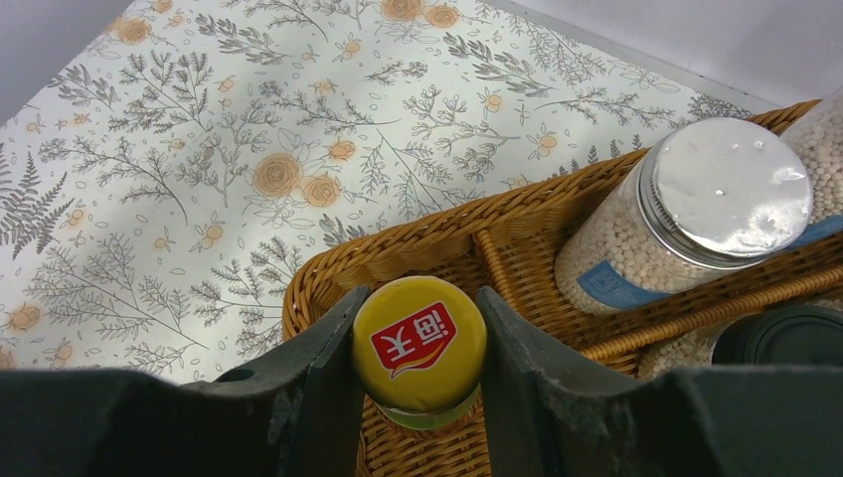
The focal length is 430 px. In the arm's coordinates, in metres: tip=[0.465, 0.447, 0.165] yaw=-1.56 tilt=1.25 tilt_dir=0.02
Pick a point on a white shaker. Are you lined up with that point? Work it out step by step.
White shaker: at (731, 183)
Where the gripper would land if lowered vertically: (436, 353)
Offset right in the image ≈ 0.112 m
Offset up in the image ≈ 0.039 m
Image right, in the arm's axes = (cos(yaw), sin(yaw)) = (cos(-1.56), sin(-1.56)) = (0.011, -1.000)
Image up, in the arm's axes = (-sin(yaw), cos(yaw)) = (1.000, 0.011)
Move = offset right × image right + offset up × image up = 0.112 × (0.011, -1.000) + 0.039 × (1.000, 0.011) = (0.040, -0.112) m
Goal = tip + move = (0.465, 0.447) + (0.040, -0.112) = (0.505, 0.335) m
Distance to move = √(0.040² + (-0.112)²) = 0.119 m
Lined up (within 0.02 m)? 0.119 ≥ 0.02, so no
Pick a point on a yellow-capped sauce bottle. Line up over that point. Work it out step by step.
Yellow-capped sauce bottle: at (420, 342)
Where the gripper would land if lowered vertically: (436, 353)
Offset right in the image ≈ 0.002 m
Offset up in the image ≈ -0.022 m, ignoring height (the point only appears above the landing spot because of the viewpoint)
Image right, in the arm's axes = (cos(yaw), sin(yaw)) = (cos(-1.56), sin(-1.56)) = (0.011, -1.000)
Image up, in the arm's axes = (-sin(yaw), cos(yaw)) = (1.000, 0.011)
Move = offset right × image right + offset up × image up = 0.002 × (0.011, -1.000) + (-0.022) × (1.000, 0.011) = (-0.022, -0.002) m
Goal = tip + move = (0.465, 0.447) + (-0.022, -0.002) = (0.443, 0.445) m
Distance to move = √((-0.022)² + (-0.002)²) = 0.022 m
Already lined up (within 0.02 m)? 0.022 ≥ 0.02, so no
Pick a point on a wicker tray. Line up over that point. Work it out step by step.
Wicker tray: at (398, 248)
Where the gripper would land if lowered vertically: (436, 353)
Offset right in the image ≈ -0.020 m
Offset up in the image ≈ 0.053 m
Image right, in the arm's axes = (cos(yaw), sin(yaw)) = (cos(-1.56), sin(-1.56)) = (0.011, -1.000)
Image up, in the arm's axes = (-sin(yaw), cos(yaw)) = (1.000, 0.011)
Move = offset right × image right + offset up × image up = -0.020 × (0.011, -1.000) + 0.053 × (1.000, 0.011) = (0.053, 0.021) m
Goal = tip + move = (0.465, 0.447) + (0.053, 0.021) = (0.518, 0.468) m
Distance to move = √(0.053² + 0.021²) = 0.057 m
Already lined up (within 0.02 m)? 0.057 ≥ 0.02, so no
